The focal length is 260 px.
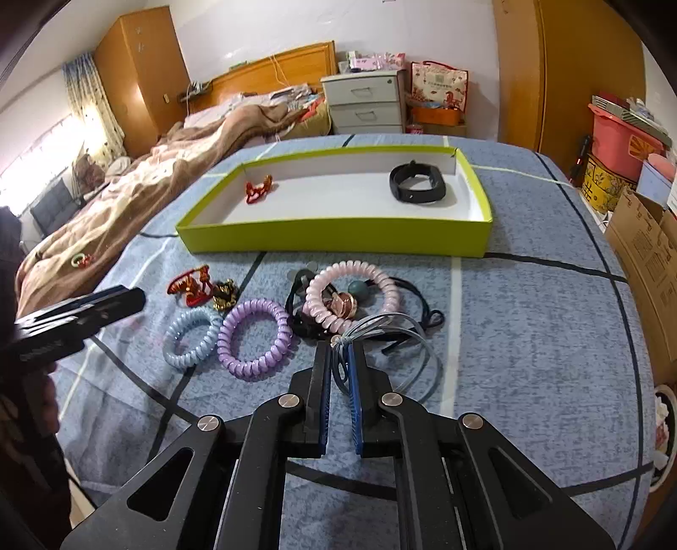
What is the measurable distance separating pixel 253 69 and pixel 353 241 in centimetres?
207.1

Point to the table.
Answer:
[528,321]

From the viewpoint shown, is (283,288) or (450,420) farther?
(283,288)

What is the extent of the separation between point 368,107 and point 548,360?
4.548 ft

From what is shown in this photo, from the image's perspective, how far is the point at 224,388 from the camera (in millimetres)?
138

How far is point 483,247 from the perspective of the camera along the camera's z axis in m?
0.16

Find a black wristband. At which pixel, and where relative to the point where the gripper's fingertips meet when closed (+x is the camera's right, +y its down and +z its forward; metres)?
(417, 181), offset (0.085, -0.146, 0.125)

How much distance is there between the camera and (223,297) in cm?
18.2

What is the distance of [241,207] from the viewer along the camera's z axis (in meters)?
0.28

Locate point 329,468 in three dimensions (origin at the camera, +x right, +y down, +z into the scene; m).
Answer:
(-0.003, 0.087, 0.101)

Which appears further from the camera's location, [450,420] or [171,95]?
[171,95]

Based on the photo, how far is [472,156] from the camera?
0.942 ft

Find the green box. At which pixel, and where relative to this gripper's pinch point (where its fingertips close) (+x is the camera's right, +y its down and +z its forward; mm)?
(338, 238), offset (0, -69, 58)

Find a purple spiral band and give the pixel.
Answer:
(253, 338)

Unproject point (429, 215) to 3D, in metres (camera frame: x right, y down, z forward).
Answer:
(0.080, -0.059, 0.211)

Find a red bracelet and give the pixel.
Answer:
(258, 190)

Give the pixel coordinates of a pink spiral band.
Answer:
(350, 291)

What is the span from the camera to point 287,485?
0.10m

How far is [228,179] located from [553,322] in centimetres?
36.1

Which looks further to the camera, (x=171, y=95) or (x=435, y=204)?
(x=171, y=95)

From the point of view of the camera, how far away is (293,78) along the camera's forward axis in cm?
136.4

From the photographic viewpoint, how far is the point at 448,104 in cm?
116.9

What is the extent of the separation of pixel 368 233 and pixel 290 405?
132mm
